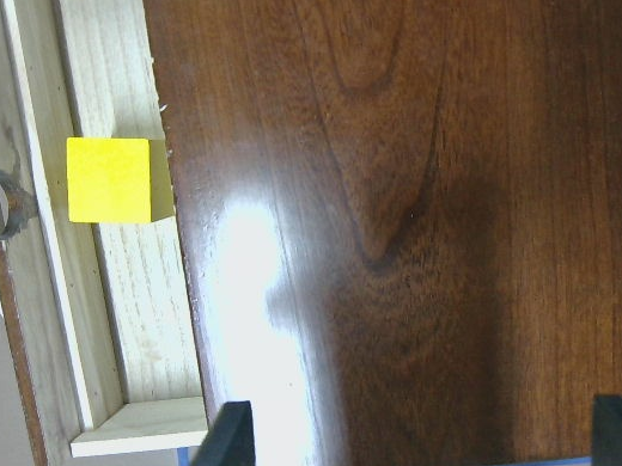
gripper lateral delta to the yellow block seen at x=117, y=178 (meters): 0.166 left
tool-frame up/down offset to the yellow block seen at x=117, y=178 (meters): 0.059 up
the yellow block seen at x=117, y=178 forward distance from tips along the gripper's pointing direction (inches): 7.0
